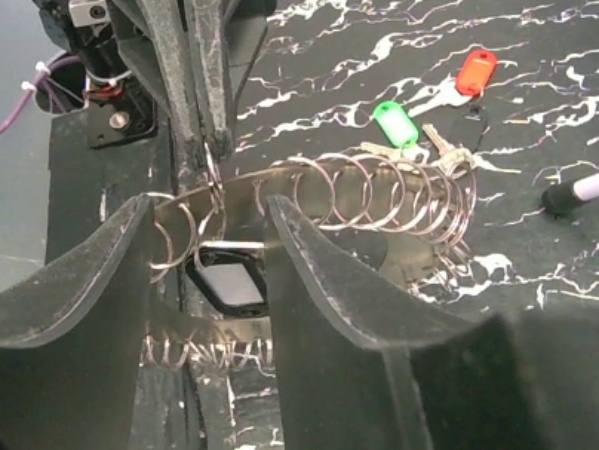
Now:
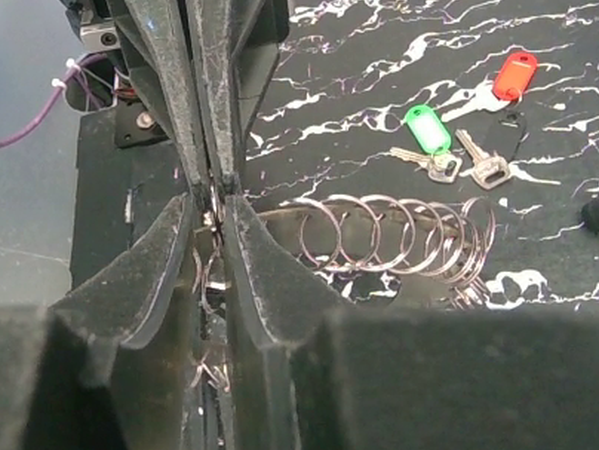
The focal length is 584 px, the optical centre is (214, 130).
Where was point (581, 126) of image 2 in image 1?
[539, 119]
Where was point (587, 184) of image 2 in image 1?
[546, 172]
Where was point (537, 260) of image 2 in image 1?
[502, 245]
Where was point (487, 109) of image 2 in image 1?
[450, 104]
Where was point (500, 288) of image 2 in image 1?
[469, 272]
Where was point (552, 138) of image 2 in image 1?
[512, 130]
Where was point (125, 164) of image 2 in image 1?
[98, 164]
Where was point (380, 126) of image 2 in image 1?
[350, 122]
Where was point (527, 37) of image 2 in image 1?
[485, 37]
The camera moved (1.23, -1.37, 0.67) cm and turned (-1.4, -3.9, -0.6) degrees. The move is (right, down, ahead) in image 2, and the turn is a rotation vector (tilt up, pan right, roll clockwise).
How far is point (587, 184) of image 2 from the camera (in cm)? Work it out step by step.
In image 1: (546, 172)
Lens distortion: small
Without the rotation = (546, 172) rotated by (1.4, 3.9, 0.6) degrees = (600, 163)
Disparity in y = 163 − 184 = -21 px
Pixels from centre = 163 − 130 = 33 px
Depth = (focal length × move down − pixels from centre × move ahead) / disparity = (584 × (-1.37) − 33 × 0.67) / (-21) = (-800.08 − 22.11) / (-21) = -822.19 / (-21) = 39.2 cm
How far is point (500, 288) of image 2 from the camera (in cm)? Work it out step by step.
In image 1: (469, 272)
Lens distortion: small
Without the rotation = (469, 272) rotated by (1.4, 3.9, 0.6) degrees = (515, 264)
Disparity in y = 264 − 288 = -24 px
Pixels from centre = 264 − 130 = 134 px
Depth = (focal length × move down − pixels from centre × move ahead) / disparity = (584 × (-1.37) − 134 × 0.67) / (-24) = (-800.08 − 89.78) / (-24) = -889.86 / (-24) = 37.1 cm
